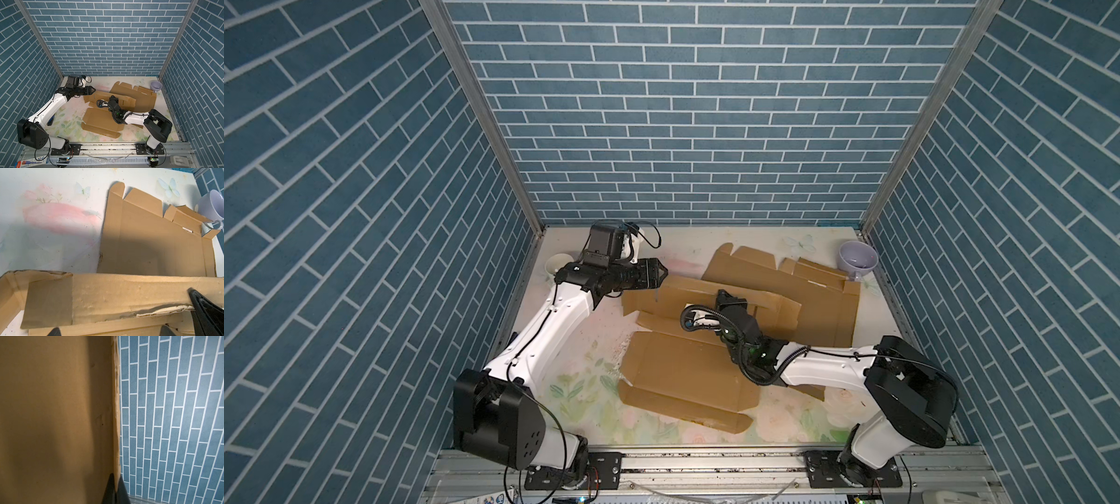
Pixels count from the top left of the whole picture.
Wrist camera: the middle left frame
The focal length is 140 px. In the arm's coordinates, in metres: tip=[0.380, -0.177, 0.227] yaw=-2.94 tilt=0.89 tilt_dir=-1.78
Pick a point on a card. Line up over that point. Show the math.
Card: pixel (120, 295)
Going straight down, the gripper lands at: (84, 323)
Gap right in the picture ~ 0.043 m
Gap up in the picture ~ 0.025 m
Picture right, in the arm's axes = (cos(yaw), sin(yaw)) = (cos(-2.94), sin(-2.94)) = (-0.980, -0.200)
Picture up, in the arm's axes = (-sin(yaw), cos(yaw)) = (0.200, -0.980)
Move = gap right * picture right + gap up * picture up = 0.043 * (-0.980, -0.200) + 0.025 * (0.200, -0.980) = (-0.037, -0.033) m
Goal = tip + move = (0.380, -0.177) + (-0.037, -0.033) = (0.343, -0.210) m
Distance to move = sqrt((-0.037)**2 + (-0.033)**2) = 0.050 m
Lined up already (within 0.02 m)? 0.050 >= 0.02, so no
